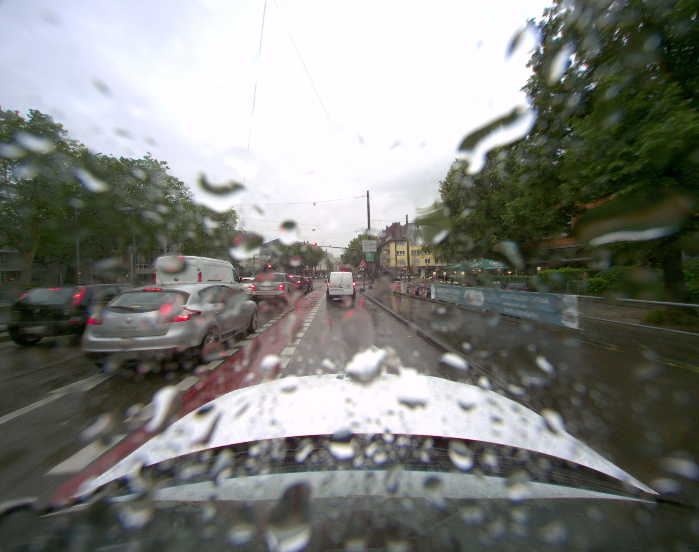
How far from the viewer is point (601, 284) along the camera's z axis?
18.9 metres

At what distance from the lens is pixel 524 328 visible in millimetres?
6559

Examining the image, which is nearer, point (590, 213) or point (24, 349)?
point (24, 349)

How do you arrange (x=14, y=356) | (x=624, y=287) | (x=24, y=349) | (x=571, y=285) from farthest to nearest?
(x=571, y=285), (x=624, y=287), (x=24, y=349), (x=14, y=356)

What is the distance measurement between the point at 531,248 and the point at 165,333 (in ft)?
133

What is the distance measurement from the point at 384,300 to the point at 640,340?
24.5m

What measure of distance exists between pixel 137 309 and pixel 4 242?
42.2 m

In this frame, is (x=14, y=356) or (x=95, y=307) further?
(x=14, y=356)

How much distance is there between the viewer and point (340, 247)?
32.6 metres

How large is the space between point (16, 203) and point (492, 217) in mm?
50538

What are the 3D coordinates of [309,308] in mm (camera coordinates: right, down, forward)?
(-2142, 1582, 12386)

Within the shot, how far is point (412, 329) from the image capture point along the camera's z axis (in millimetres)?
7405

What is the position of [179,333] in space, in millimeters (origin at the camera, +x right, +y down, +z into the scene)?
(-2766, 920, 4130)

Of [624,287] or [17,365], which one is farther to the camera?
[624,287]

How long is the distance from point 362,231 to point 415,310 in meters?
23.1

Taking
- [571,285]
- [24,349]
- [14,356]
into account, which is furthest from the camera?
[571,285]

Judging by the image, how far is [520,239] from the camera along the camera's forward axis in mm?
31503

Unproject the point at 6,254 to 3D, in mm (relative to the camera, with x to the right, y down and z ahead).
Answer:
(-58282, -3395, 43845)

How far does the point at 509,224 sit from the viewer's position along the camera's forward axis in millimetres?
11295

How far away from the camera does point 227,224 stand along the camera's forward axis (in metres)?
59.1

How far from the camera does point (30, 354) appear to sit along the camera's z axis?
557 cm

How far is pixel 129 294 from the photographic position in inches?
158

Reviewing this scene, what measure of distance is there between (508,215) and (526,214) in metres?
0.87
